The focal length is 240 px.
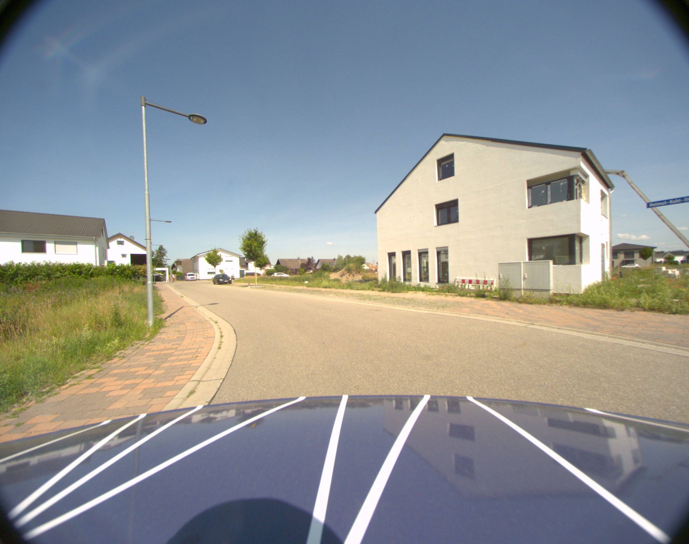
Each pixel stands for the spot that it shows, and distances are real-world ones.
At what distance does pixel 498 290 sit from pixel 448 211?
25.2 feet

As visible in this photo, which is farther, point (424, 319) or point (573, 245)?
point (573, 245)

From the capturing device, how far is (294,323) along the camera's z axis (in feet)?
25.0

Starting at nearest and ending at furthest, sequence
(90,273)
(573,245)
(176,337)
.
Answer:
(176,337) → (573,245) → (90,273)

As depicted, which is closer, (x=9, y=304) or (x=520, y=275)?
(x=520, y=275)

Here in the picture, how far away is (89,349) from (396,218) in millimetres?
16890

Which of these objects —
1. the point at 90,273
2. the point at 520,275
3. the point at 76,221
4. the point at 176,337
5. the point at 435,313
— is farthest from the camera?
the point at 76,221

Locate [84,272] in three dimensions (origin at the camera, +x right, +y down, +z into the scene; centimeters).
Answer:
(-1991, -21, 1841)

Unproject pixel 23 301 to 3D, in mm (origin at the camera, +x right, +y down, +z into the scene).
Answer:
(-16343, 1344, 12282)

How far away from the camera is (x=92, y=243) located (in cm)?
2740

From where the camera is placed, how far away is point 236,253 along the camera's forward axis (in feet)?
196

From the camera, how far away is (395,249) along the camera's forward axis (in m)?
18.2

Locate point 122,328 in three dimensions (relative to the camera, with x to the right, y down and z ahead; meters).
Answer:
(-5.42, 1.32, 5.87)

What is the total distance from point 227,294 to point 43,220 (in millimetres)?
28977

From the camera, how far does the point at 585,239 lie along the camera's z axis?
1137cm

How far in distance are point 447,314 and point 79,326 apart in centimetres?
1030

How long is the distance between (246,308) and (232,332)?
4.23m

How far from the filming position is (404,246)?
57.4 feet

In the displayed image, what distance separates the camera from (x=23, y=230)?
2458cm

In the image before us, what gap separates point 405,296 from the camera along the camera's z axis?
12.5 m

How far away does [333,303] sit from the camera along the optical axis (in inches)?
443

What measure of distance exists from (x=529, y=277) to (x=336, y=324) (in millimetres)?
6898

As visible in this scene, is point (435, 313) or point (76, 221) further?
point (76, 221)
